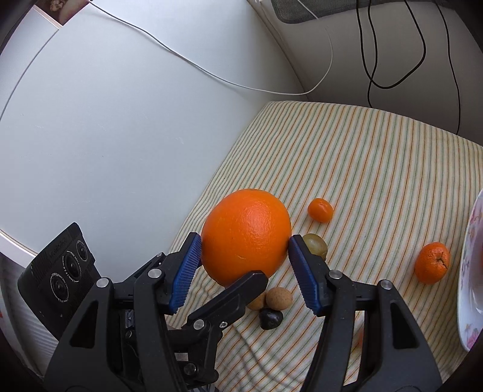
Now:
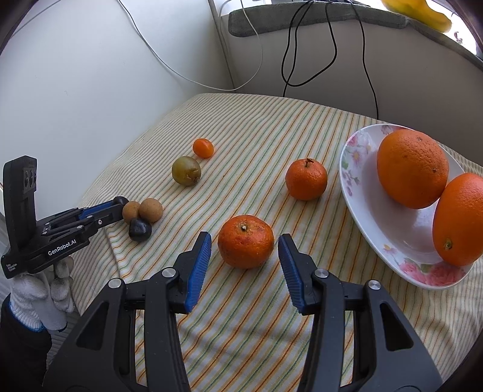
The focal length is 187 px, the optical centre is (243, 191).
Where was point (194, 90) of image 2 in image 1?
[262, 98]
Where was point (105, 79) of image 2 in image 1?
[150, 122]
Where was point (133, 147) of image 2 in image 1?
[215, 191]
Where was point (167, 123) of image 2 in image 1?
[247, 153]
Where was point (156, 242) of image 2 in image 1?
[290, 327]
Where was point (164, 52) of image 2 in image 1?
[212, 62]
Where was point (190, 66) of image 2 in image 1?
[249, 70]
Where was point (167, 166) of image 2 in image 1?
hidden
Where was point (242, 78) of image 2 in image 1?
[309, 70]
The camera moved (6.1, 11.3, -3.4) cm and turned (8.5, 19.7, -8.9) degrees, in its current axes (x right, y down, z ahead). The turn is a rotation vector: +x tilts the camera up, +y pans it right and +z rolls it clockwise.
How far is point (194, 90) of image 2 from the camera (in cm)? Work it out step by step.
Match in image 1: (262, 98)
Lens distortion: too large to triangulate
Depth ~ 41.0 cm
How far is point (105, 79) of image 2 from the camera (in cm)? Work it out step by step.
Match in image 1: (150, 122)
Lens distortion: too large to triangulate
Depth ~ 22.7 cm
